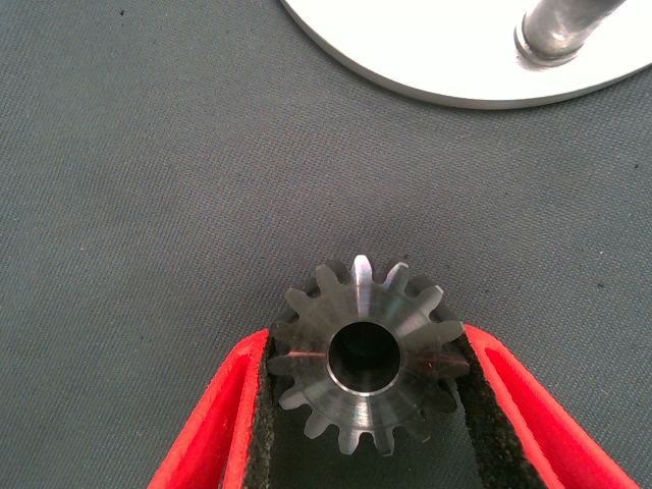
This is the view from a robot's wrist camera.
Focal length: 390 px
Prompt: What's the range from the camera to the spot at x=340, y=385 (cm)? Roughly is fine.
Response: Approximately 8 cm.

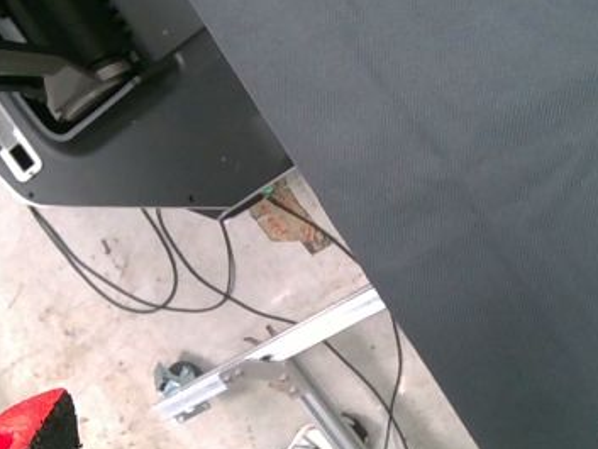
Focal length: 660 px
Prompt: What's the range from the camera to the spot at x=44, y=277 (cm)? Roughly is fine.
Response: Approximately 158 cm.

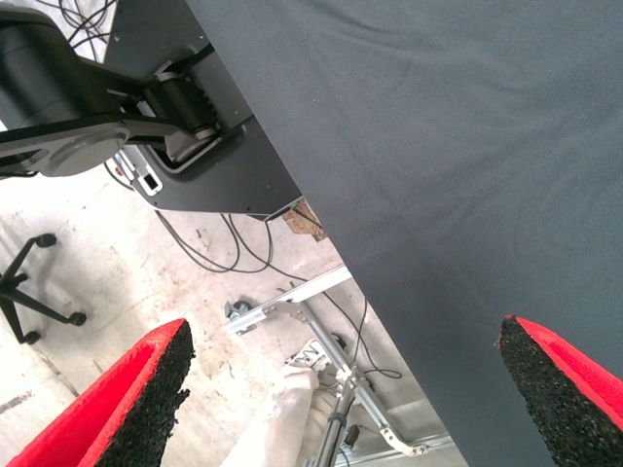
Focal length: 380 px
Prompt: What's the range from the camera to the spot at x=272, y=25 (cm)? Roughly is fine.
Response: Approximately 22 cm.

